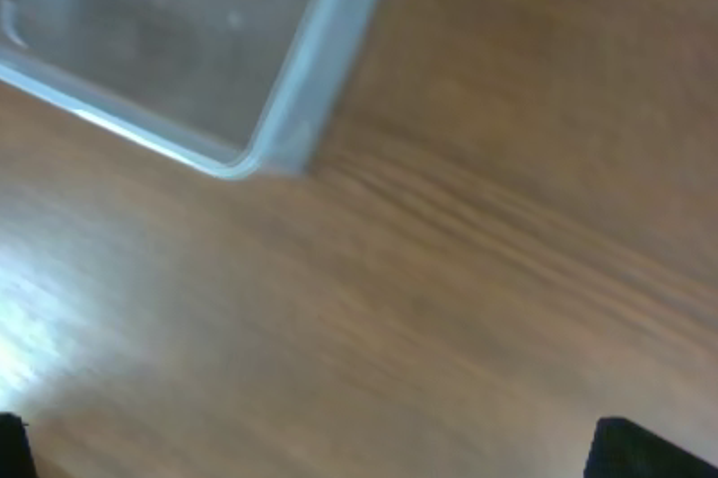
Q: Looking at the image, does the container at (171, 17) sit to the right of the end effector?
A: no
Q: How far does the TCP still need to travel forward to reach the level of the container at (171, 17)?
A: About 365 millimetres along the axis.
